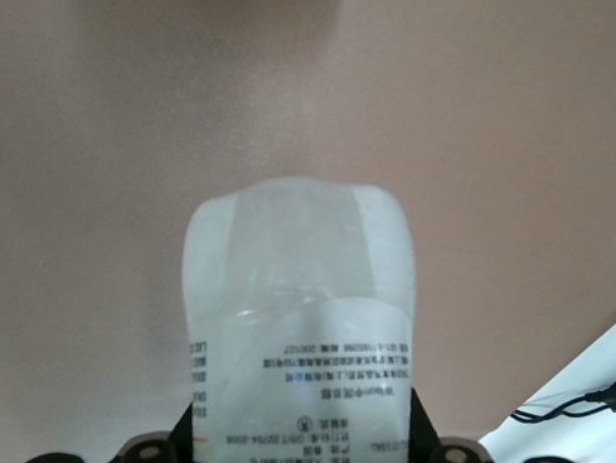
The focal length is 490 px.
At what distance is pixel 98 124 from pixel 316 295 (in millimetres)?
163

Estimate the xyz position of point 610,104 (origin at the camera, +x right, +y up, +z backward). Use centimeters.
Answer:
(16.7, 7.1, -26.0)

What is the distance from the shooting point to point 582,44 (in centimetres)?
22.9

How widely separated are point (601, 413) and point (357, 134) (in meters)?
0.76

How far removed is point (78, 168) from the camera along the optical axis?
0.24m

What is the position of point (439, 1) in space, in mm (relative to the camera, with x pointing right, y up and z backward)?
(56, 97, -205)

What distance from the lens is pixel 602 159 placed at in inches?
11.52

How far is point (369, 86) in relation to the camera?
0.762ft

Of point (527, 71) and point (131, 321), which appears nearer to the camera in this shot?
point (527, 71)

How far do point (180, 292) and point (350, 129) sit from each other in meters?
0.16

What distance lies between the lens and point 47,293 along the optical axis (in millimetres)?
311

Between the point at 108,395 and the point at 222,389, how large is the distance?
364 mm

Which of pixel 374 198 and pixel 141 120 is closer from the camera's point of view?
pixel 374 198

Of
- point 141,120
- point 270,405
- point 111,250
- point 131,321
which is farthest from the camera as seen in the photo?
point 131,321

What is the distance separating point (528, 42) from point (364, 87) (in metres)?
0.08

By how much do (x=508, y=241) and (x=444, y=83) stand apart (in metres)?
0.16

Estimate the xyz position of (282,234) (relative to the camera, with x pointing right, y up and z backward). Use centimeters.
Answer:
(-0.6, -0.1, -12.1)

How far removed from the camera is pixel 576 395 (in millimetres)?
651

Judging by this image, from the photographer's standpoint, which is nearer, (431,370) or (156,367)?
(156,367)

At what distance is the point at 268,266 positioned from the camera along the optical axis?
0.12 m

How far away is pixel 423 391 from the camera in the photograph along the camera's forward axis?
0.54m

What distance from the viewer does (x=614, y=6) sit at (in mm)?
216

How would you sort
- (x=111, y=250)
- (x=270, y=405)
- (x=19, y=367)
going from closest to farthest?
(x=270, y=405) < (x=111, y=250) < (x=19, y=367)
